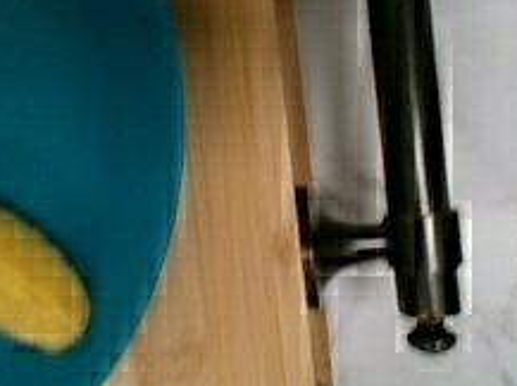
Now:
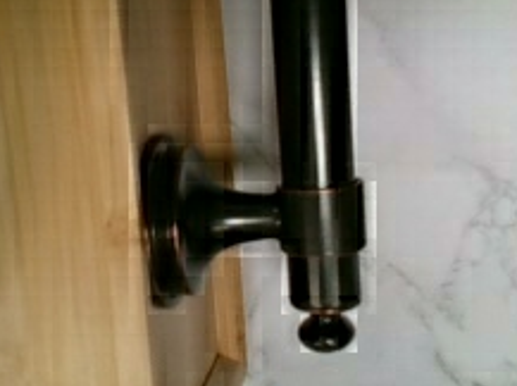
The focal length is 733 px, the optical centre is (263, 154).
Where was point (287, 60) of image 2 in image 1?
[391, 112]
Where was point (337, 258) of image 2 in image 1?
[439, 274]
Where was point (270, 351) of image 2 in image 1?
[349, 380]
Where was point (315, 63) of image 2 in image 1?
[415, 113]
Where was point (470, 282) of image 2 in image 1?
out of view
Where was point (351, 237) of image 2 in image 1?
[450, 255]
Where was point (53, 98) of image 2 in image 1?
[230, 143]
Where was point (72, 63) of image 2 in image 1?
[246, 115]
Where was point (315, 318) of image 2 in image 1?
[422, 326]
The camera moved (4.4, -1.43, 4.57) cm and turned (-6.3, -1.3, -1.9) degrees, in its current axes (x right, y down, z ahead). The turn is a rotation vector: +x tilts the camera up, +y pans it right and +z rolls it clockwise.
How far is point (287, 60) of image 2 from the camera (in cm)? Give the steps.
Match in image 1: (391, 112)
Lens distortion: small
Without the rotation = (391, 112) rotated by (6.3, 1.3, 1.9) degrees = (413, 35)
Shift in x = 413 - 287 = 126 px
Pixels from centre = 413 - 263 = 150 px
Depth = (focal length * move right - pixels from centre * move ahead) / shift = (733 * 4.4 - 150 * 4.57) / 126 = (3225.2 - 685.5) / 126 = 2539.7 / 126 = 20.2 cm
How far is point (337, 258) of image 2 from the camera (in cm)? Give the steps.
Match in image 1: (439, 274)
Lens distortion: small
Without the rotation = (439, 274) rotated by (6.3, 1.3, 1.9) degrees = (452, 199)
Shift in x = 452 - 337 = 115 px
Pixels from centre = 452 - 263 = 189 px
Depth = (focal length * move right - pixels from centre * move ahead) / shift = (733 * 4.4 - 189 * 4.57) / 115 = (3225.2 - 863.73) / 115 = 2361.47 / 115 = 20.5 cm
